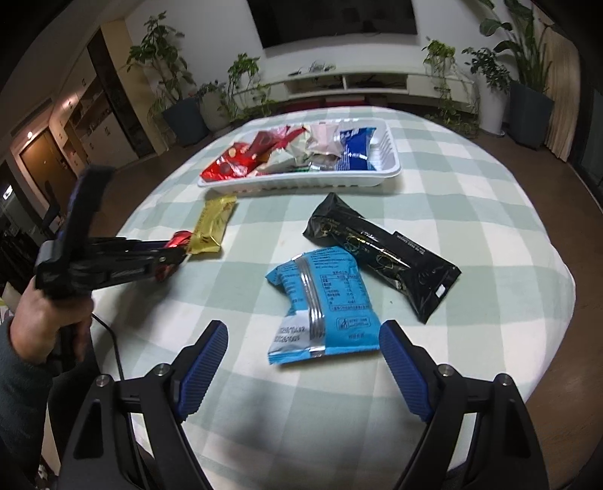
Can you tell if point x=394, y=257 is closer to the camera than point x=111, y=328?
yes
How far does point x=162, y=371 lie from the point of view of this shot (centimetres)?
roughly 6.8 centimeters
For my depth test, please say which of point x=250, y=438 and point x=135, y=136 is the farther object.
point x=135, y=136
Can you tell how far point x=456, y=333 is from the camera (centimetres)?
roughly 14.0 centimeters
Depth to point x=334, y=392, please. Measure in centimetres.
roughly 13.8 centimeters
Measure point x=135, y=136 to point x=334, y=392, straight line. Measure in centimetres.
roughly 350.3 centimeters
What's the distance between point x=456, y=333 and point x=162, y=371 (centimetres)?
roughly 18.4 centimeters
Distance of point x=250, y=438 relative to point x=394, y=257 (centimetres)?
roughly 17.0 centimeters
